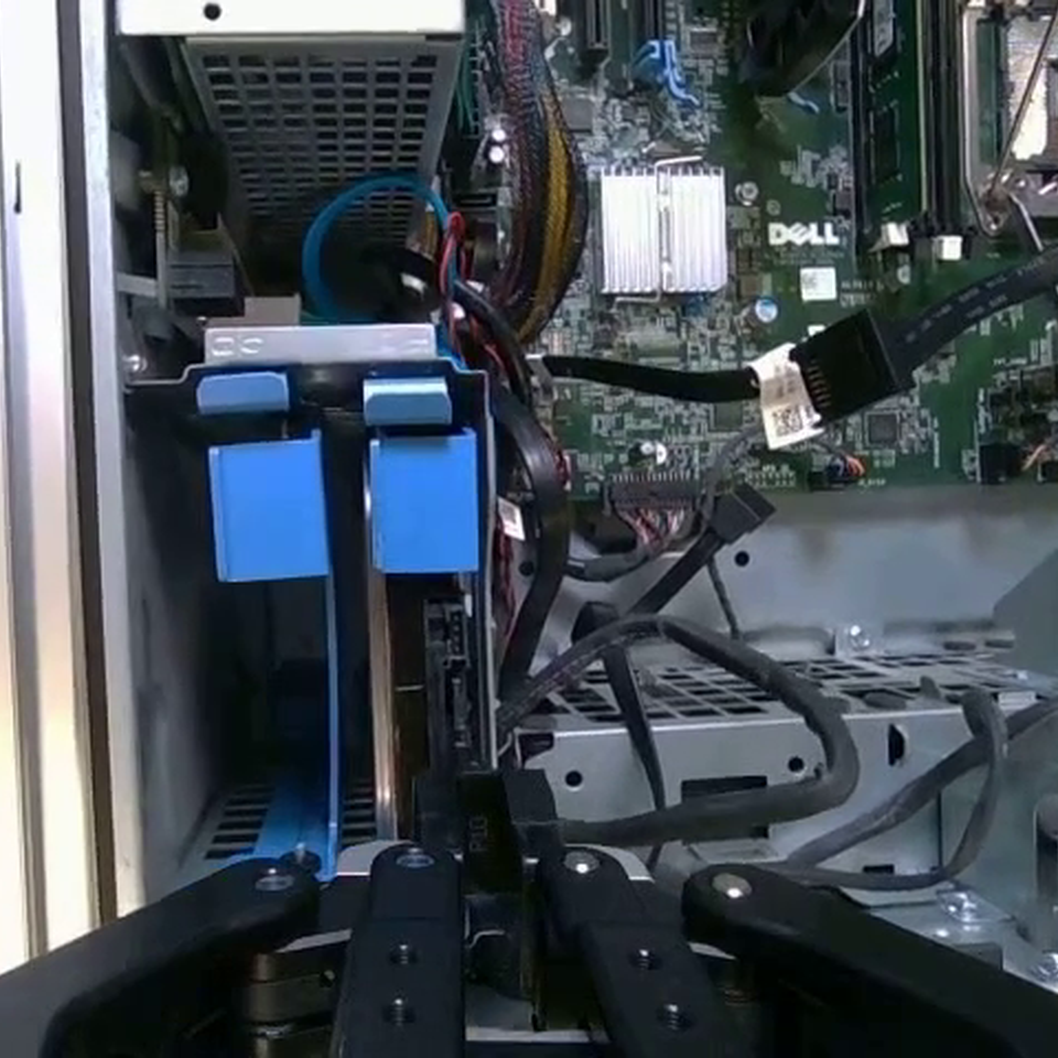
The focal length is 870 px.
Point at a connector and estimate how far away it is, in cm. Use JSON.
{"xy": [851, 373], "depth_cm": 13.3}
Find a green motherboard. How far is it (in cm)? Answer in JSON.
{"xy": [1021, 375], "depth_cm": 31.5}
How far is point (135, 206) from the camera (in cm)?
17.5
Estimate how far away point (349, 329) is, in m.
0.166
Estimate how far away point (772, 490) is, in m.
0.311
